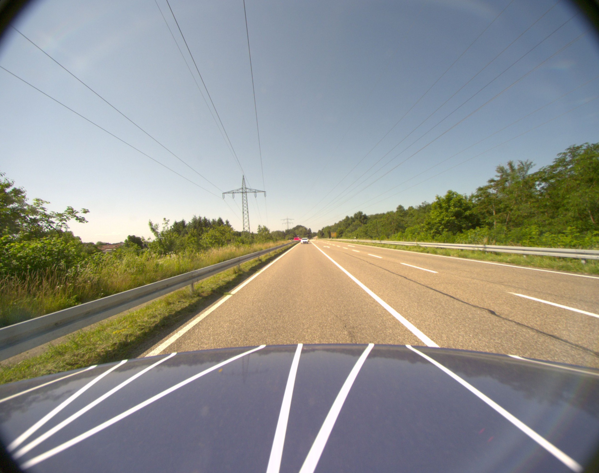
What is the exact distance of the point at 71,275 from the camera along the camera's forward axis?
7467mm

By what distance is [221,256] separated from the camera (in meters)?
16.2

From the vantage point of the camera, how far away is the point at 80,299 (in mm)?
6041

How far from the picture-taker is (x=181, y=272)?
11.0 meters

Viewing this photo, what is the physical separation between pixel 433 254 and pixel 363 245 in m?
17.2

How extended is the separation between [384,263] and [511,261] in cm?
543

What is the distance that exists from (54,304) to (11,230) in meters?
8.12

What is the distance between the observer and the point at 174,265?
10.7 metres

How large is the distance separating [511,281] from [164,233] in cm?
2958

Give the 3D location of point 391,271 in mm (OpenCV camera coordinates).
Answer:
(3998, 1437, 9290)

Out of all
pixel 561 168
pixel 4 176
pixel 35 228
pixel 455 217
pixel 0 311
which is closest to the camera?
pixel 0 311

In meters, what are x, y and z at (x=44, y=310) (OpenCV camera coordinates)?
(-6.29, 1.76, 5.15)

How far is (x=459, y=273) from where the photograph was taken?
8.34 meters

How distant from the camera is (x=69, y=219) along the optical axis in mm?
10765

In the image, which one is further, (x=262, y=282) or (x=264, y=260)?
(x=264, y=260)

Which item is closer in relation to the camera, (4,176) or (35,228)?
(35,228)

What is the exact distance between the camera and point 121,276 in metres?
7.26

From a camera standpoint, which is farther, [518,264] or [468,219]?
[468,219]

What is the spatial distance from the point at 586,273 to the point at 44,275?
17.4 meters

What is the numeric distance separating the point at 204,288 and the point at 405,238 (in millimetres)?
29400

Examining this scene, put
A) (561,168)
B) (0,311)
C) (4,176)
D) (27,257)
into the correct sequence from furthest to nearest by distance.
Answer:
(561,168) > (4,176) > (27,257) > (0,311)

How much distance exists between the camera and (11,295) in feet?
15.9

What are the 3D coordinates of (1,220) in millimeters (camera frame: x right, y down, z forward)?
(-12593, -774, 8861)
